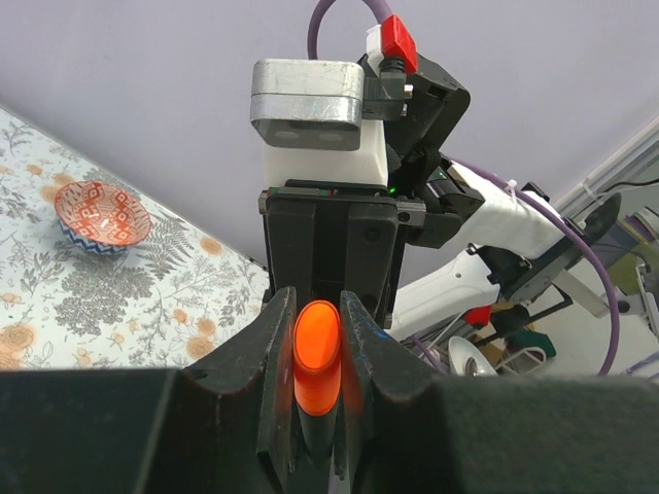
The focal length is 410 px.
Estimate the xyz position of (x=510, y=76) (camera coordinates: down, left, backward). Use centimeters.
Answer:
(-25.2, -27.3, -57.8)

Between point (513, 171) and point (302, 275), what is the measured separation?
582 mm

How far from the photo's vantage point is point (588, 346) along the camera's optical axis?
2.371m

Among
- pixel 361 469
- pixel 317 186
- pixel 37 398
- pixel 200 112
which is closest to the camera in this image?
pixel 37 398

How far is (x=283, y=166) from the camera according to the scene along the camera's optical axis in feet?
0.602

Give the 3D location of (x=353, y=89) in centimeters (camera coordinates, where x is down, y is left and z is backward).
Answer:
(-5.6, -1.1, -14.1)

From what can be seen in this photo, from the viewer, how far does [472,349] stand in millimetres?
950

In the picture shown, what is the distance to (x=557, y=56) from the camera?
0.559 metres

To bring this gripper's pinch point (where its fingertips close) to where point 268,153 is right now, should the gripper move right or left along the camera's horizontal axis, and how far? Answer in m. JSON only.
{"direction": "left", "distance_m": 0.023}

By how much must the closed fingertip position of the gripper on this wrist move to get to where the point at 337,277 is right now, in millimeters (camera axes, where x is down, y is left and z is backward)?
(-6, -9, -39)

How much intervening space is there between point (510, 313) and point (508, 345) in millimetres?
949

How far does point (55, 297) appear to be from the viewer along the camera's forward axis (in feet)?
1.481

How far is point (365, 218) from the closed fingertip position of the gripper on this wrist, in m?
0.043

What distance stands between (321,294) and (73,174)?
0.562m

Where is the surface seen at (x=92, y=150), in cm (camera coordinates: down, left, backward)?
(-17.4, 39.9, -69.6)

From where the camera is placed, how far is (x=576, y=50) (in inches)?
21.83

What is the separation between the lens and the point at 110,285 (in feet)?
1.668

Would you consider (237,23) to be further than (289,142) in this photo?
Yes

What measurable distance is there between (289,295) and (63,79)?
0.714m

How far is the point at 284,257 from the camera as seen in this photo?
0.184 m

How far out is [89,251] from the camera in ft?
1.710

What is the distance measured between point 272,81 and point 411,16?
0.504m

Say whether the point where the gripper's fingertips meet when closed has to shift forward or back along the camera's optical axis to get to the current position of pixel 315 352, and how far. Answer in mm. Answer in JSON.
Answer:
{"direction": "back", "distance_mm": 28}

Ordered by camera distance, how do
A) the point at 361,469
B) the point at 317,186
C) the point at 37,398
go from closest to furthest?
the point at 37,398 < the point at 361,469 < the point at 317,186

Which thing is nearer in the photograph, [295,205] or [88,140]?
[295,205]

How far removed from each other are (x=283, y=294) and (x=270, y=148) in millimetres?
75

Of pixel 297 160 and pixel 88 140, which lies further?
pixel 88 140
